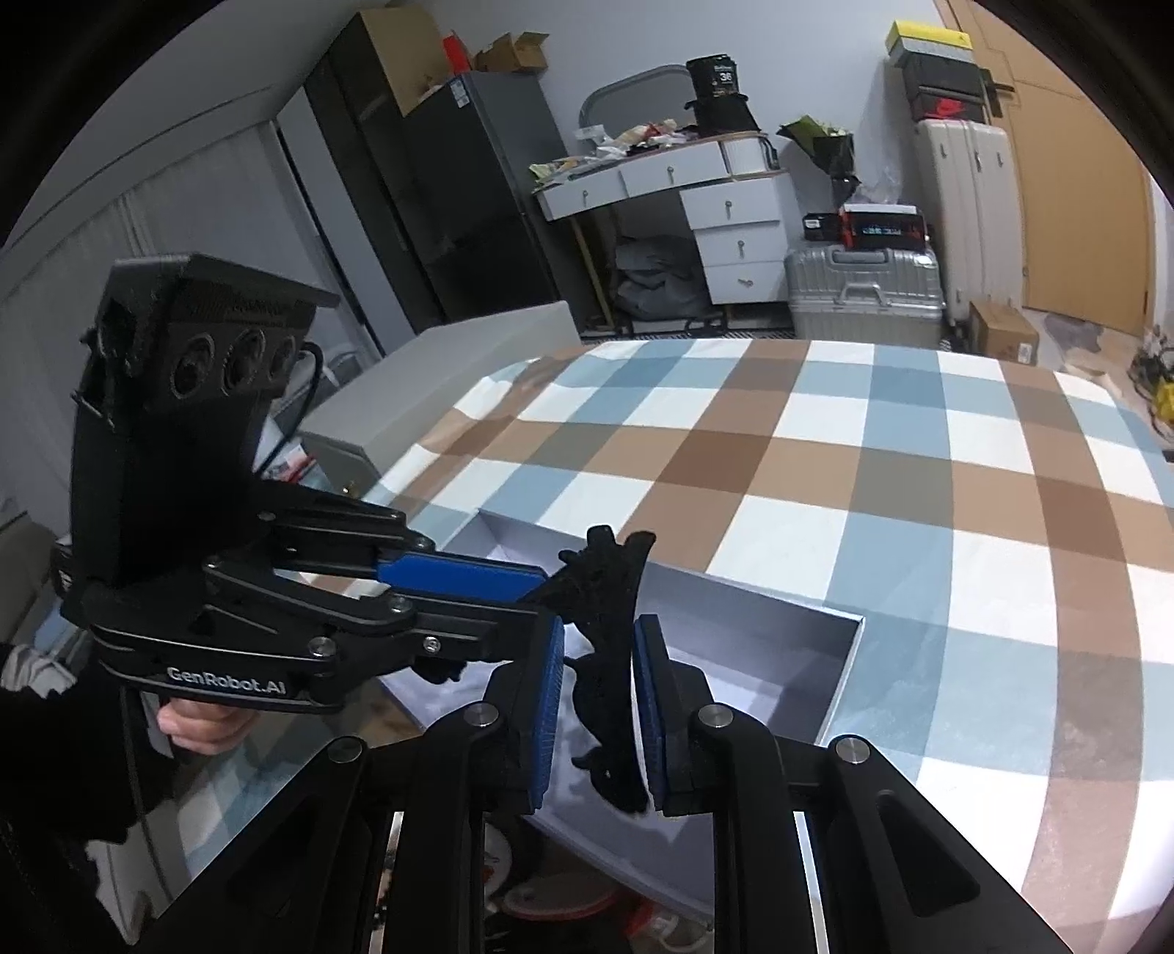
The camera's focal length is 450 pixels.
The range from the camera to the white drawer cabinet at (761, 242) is 1283 mm.
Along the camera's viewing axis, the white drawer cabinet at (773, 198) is 1145 mm out.
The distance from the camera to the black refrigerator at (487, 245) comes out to 1842 mm.
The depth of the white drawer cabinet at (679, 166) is 1193 mm.
